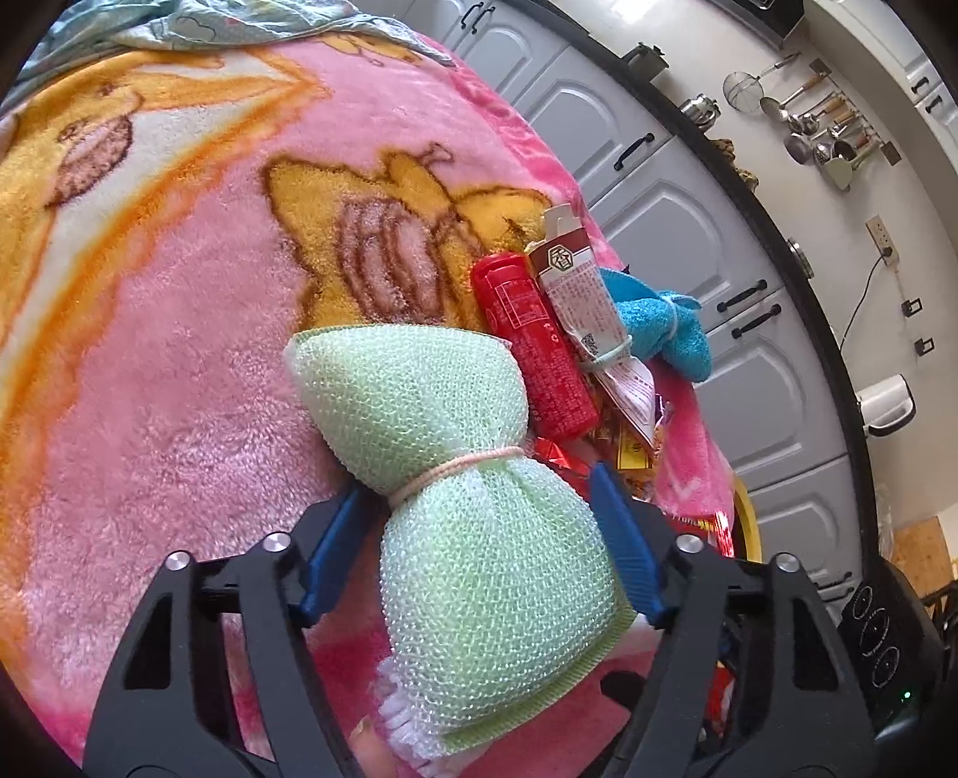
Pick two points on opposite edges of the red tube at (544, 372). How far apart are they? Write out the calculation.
True size ≈ 9.0 cm
Opposite edges: (493, 256), (574, 438)
Size in the image = √((574 − 493)² + (438 − 256)²) = 199 px
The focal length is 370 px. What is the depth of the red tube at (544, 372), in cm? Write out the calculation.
Distance = focal length × true size ÷ size in the image = 370 × 9.0 ÷ 199 = 16.7 cm
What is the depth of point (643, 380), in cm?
18.0
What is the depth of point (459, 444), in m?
0.096
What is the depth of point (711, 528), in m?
0.223
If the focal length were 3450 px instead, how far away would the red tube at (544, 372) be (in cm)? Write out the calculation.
Distance = focal length × true size ÷ size in the image = 3450 × 9.0 ÷ 199 = 156.0 cm
